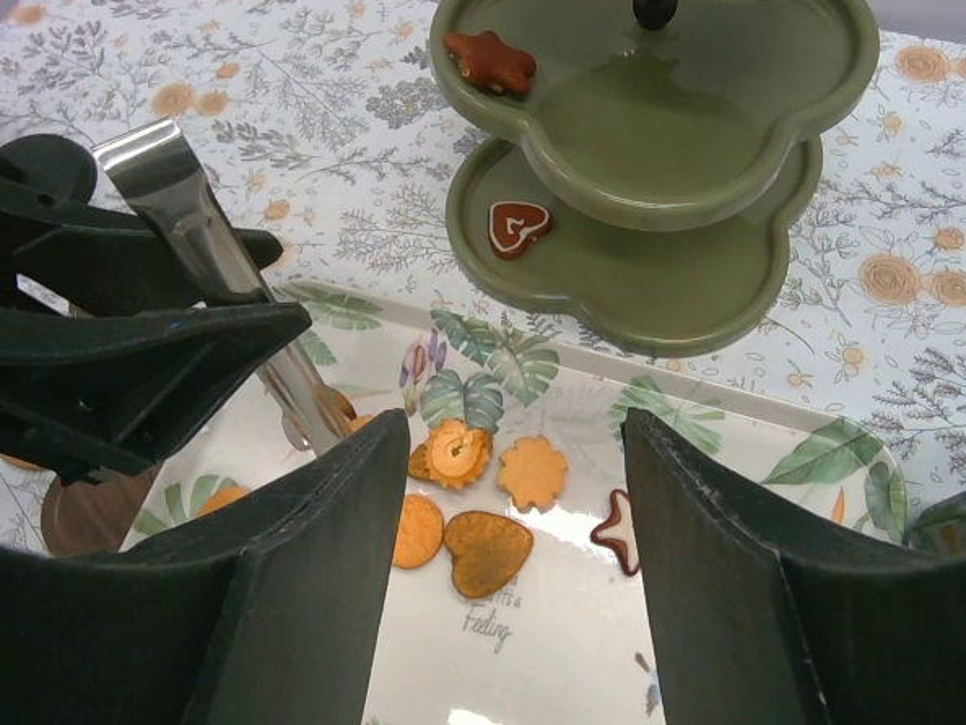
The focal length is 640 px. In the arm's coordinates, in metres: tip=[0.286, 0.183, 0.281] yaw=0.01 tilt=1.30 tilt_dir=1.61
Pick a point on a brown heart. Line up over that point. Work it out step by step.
Brown heart: at (490, 545)
Spot straight below the gripper: (568, 552)
Error right in the picture ≈ -0.045 m
Error up in the picture ≈ 0.002 m
Picture right, in the arm's axes = (cos(yaw), sin(yaw)) = (cos(0.01), sin(0.01)) = (1.000, 0.010)
Picture up, in the arm's axes = (-sin(yaw), cos(yaw)) = (-0.010, 1.000)
Move = error right × picture right + error up × picture up = -0.045 × (1.000, 0.010) + 0.002 × (-0.010, 1.000) = (-0.045, 0.002) m
Target = tip + move = (0.286, 0.183) + (-0.045, 0.002) = (0.241, 0.185) m
Length of the move = √((-0.045)² + 0.002²) = 0.045 m
Lined up to begin with (within 0.02 m)? 0.045 ≥ 0.02, so no
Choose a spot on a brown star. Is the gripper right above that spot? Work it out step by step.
Brown star: at (496, 67)
Spot straight below the gripper: (568, 552)
Error right in the picture ≈ -0.024 m
Error up in the picture ≈ 0.222 m
Picture right, in the arm's axes = (cos(yaw), sin(yaw)) = (cos(0.01), sin(0.01)) = (1.000, 0.010)
Picture up, in the arm's axes = (-sin(yaw), cos(yaw)) = (-0.010, 1.000)
Move = error right × picture right + error up × picture up = -0.024 × (1.000, 0.010) + 0.222 × (-0.010, 1.000) = (-0.026, 0.222) m
Target = tip + move = (0.286, 0.183) + (-0.026, 0.222) = (0.260, 0.405) m
Length of the move = √((-0.026)² + 0.222²) = 0.224 m
Lined up (within 0.02 m)? 0.224 ≥ 0.02, so no
